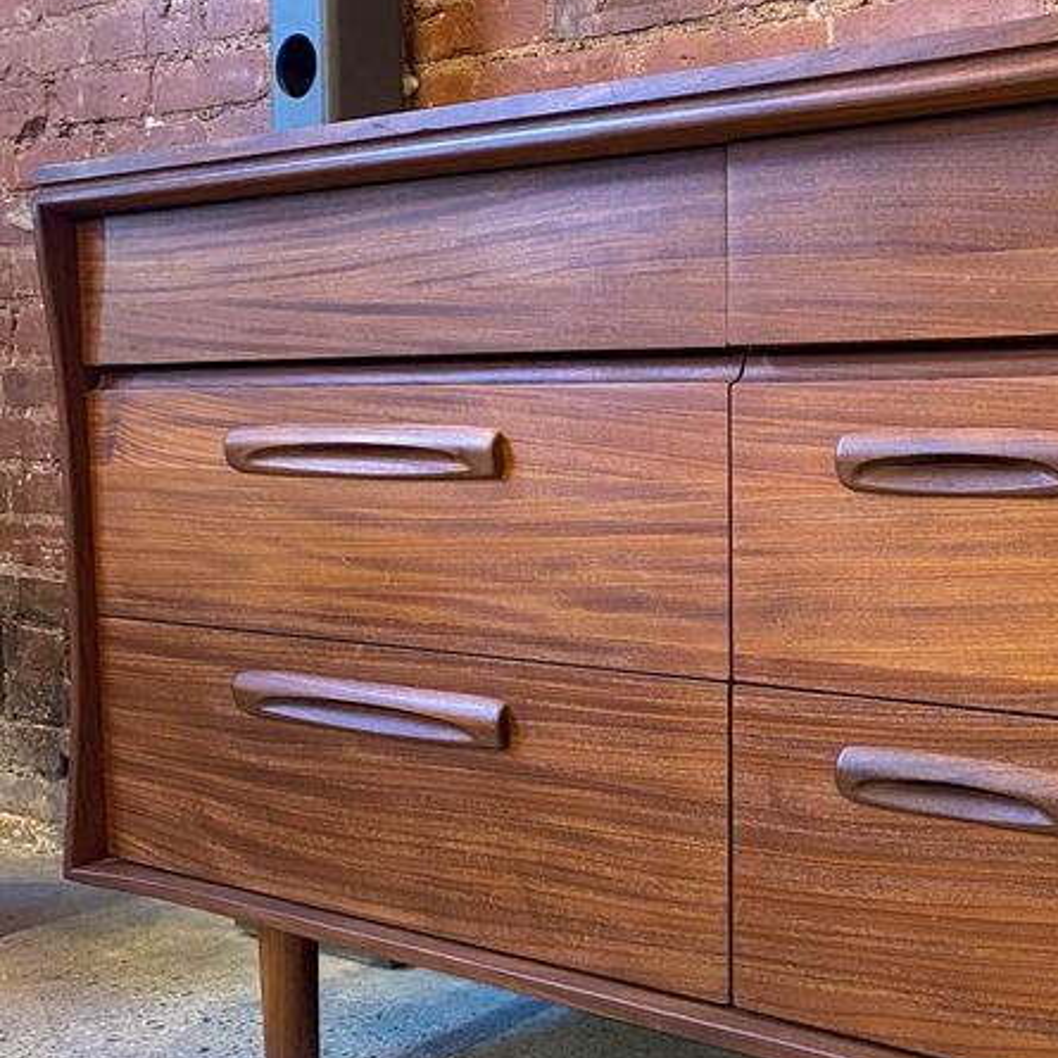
Quick check: how far is the drawer handle near (367, 452) from the top drawer near (417, 269), in feet?
About 0.4ft.
Using depth, how far is the middle drawer near (424, 509) from the bottom drawer near (431, 795), in feet?
I'd say 0.6ft.
